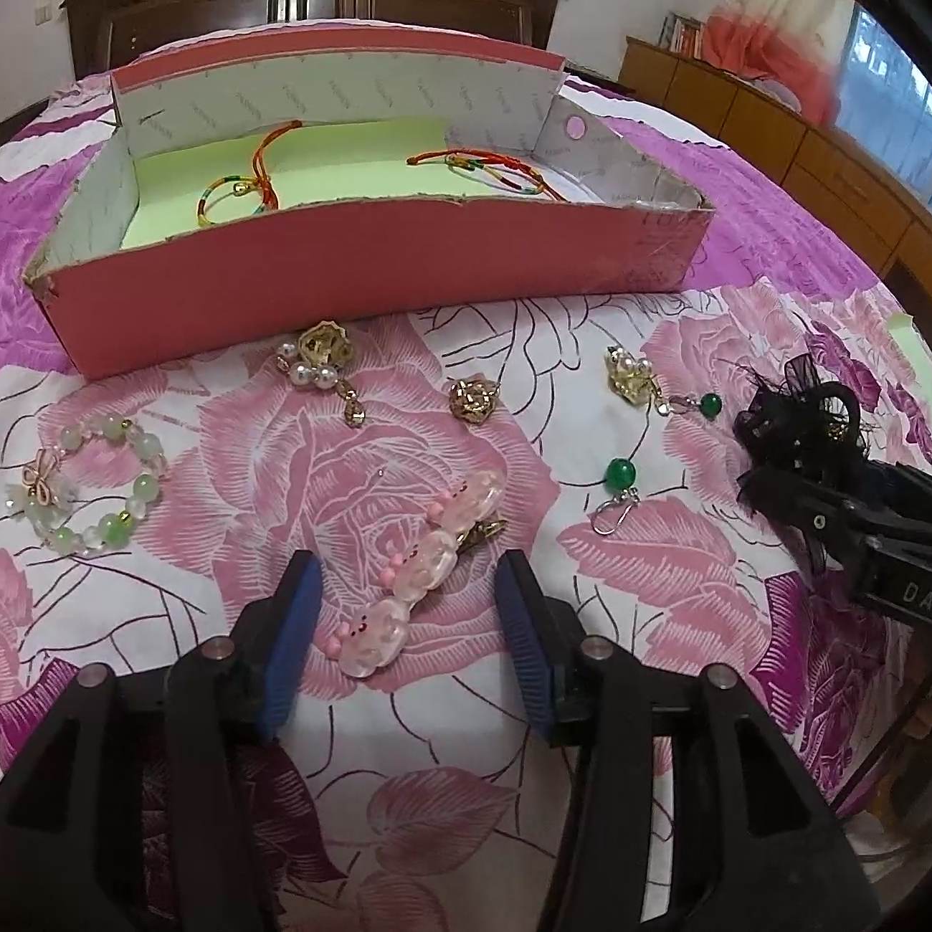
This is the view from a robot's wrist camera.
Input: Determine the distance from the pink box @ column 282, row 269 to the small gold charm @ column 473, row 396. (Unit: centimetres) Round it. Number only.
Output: 7
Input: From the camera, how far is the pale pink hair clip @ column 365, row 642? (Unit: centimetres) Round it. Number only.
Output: 9
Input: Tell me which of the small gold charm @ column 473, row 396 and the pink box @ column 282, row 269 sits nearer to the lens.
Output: pink box
